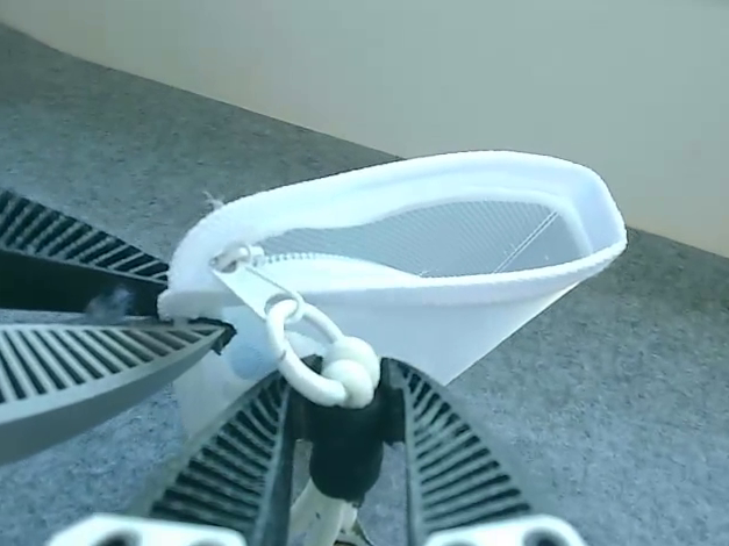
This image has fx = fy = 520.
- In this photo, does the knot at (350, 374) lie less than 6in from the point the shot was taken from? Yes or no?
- yes
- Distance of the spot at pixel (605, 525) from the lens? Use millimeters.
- Estimated at 280mm.
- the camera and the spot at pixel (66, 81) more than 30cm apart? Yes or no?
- yes
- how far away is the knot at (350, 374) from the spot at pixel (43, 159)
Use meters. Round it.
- Roughly 0.47m.
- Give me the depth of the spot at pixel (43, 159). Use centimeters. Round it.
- It's 47cm away.
